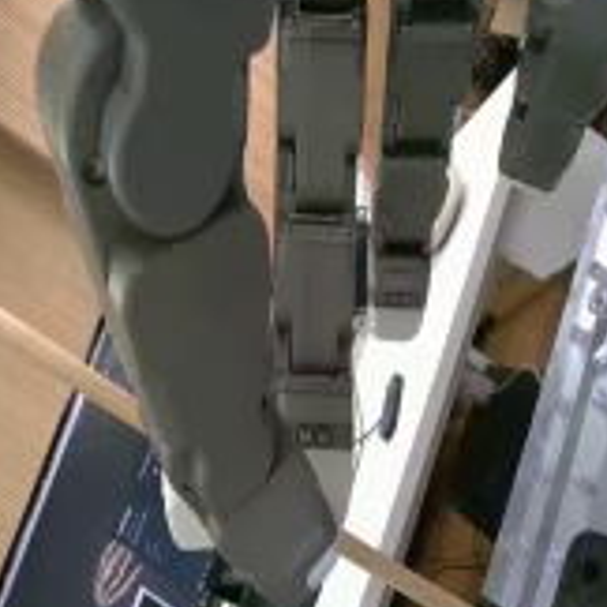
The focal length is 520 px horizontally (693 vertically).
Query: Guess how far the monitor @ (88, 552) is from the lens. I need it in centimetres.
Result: ~81.9 centimetres.
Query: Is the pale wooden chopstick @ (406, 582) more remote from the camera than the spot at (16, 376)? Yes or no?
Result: No.
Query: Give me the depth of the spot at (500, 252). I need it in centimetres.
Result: ~59.4 centimetres.
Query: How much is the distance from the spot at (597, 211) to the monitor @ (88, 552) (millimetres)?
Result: ~828 millimetres.
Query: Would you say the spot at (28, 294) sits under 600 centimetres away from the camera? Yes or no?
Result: Yes.
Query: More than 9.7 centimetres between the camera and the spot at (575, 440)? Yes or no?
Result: Yes.
